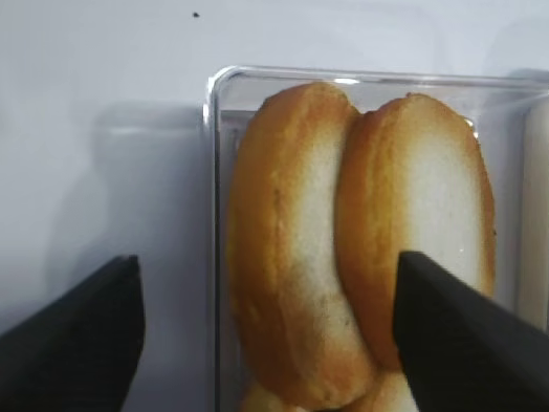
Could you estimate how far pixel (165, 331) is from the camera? Looks like 7.7 inches.
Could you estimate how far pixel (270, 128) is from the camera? Looks like 5.3 inches.
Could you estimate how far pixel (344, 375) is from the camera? Looks like 5.8 inches.
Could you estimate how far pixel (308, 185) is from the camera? Looks like 5.4 inches.
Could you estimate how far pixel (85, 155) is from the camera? Looks like 7.3 inches.
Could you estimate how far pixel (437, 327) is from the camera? Looks like 3.9 inches.
